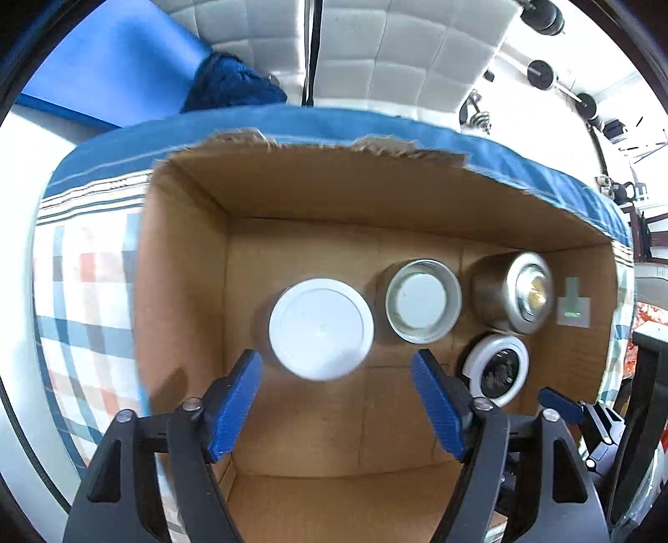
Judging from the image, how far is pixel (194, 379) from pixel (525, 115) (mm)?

1960

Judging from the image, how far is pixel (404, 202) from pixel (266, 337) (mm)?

142

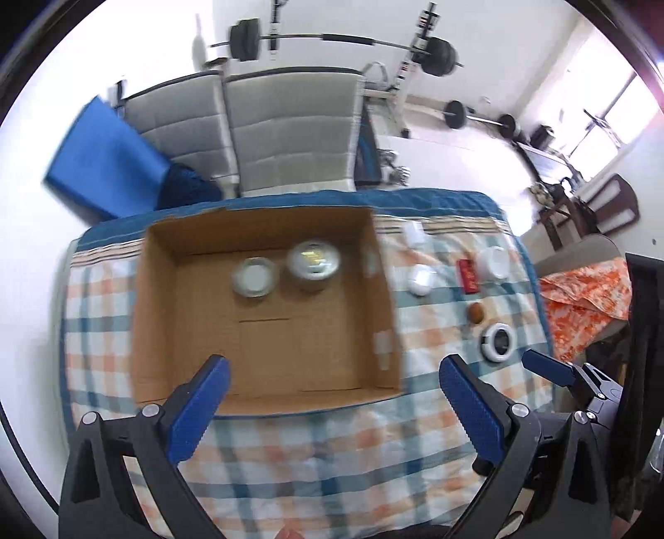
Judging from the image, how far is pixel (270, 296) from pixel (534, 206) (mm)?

2366

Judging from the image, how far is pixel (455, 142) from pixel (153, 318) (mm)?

2281

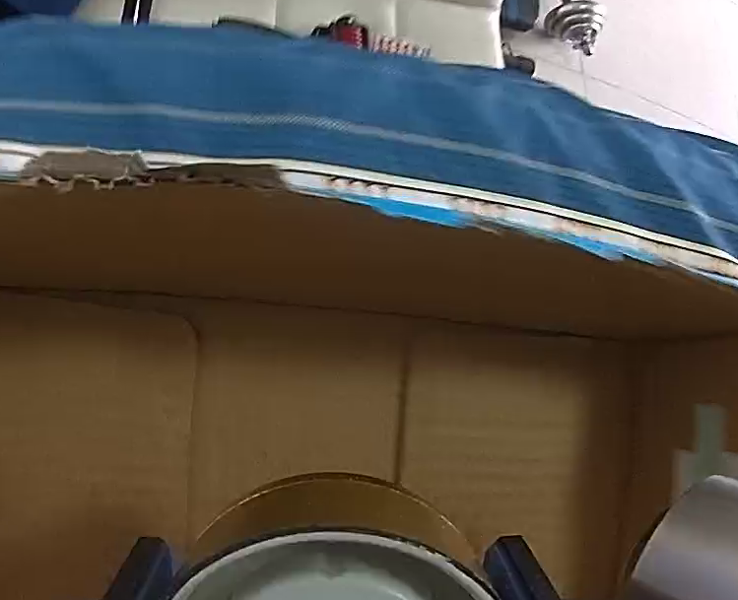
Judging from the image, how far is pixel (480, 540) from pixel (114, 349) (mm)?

162

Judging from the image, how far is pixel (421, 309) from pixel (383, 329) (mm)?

18

